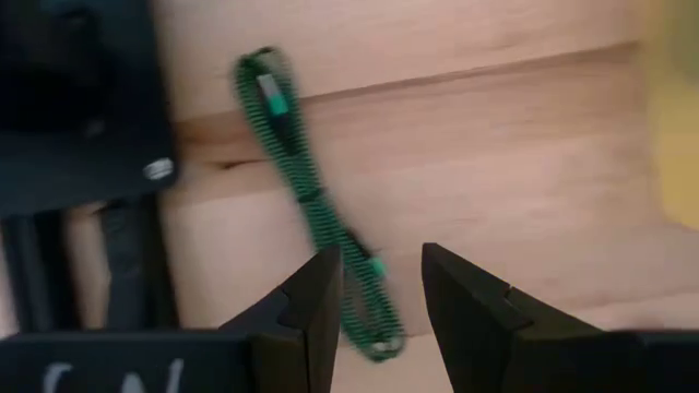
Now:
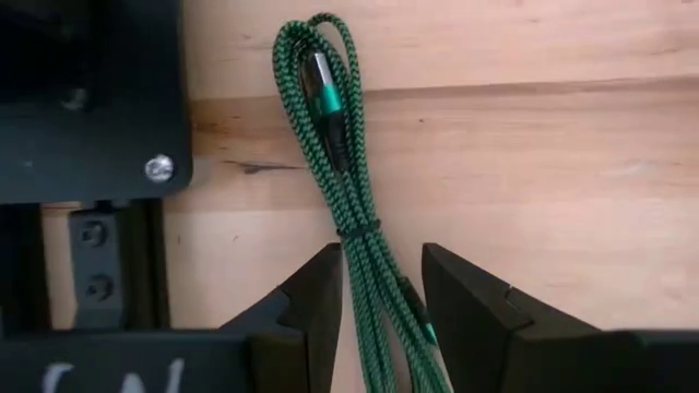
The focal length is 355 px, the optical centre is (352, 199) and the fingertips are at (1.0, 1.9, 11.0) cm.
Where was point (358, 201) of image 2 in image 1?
[308, 175]
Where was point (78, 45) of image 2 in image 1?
[93, 88]
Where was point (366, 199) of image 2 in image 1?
[313, 174]
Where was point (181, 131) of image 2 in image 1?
[168, 141]
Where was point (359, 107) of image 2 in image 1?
[300, 110]
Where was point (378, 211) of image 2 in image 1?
[323, 181]
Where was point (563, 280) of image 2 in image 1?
[468, 215]
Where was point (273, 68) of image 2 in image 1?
[232, 89]
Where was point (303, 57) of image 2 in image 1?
[255, 79]
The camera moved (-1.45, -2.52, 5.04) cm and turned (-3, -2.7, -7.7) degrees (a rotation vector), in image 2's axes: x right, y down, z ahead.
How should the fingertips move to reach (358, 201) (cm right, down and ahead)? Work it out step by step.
Same point in image 1: (308, 175)
Lens distortion: small
Without the rotation = (308, 175) rotated by (3, 2.7, 7.7) degrees = (330, 152)
Disparity in y = 152 − 201 = -49 px
Pixels from centre = 152 − 199 = -47 px
Depth = (focal length × move down − pixels from centre × move ahead) ÷ disparity = (355 × (-2.52) − (-47) × 5.04) ÷ (-49) = (-894.6 − (-236.88)) ÷ (-49) = -657.72 ÷ (-49) = 13.4 cm
Right of the camera = (x − centre x) × depth ÷ focal length = (358 − 352) × 13.4 ÷ 355 = 0.2 cm
Down from the camera = (y − centre y) × depth ÷ focal length = (201 − 199) × 13.4 ÷ 355 = 0.1 cm
Offset = (right, down, depth) − fingertips = (0.2, 0.1, 13.4) − (1.0, 1.9, 11.0) = (-0.8, -1.8, 2.4) cm
Between the fingers? no
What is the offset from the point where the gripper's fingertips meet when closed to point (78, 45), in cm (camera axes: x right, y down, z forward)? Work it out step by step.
Same point in image 1: (93, 88)
Lens distortion: small
Without the rotation = (93, 88) rotated by (3, 2.7, 7.7) degrees = (131, 39)
Disparity in x = 131 − 78 = 53 px
Pixels from centre = 131 − 352 = -221 px
Depth = (focal length × move right − pixels from centre × move ahead) ÷ disparity = (355 × (-1.45) − (-221) × 5.04) ÷ 53 = (-514.75 − (-1113.84)) ÷ 53 = 599.09 ÷ 53 = 11.3 cm
Right of the camera ≈ -8.9 cm
Down from the camera ≈ -4.9 cm
Offset = (right, down, depth) − fingertips = (-8.9, -4.9, 11.3) − (1.0, 1.9, 11.0) = (-9.9, -6.8, 0.3) cm
Between the fingers? no
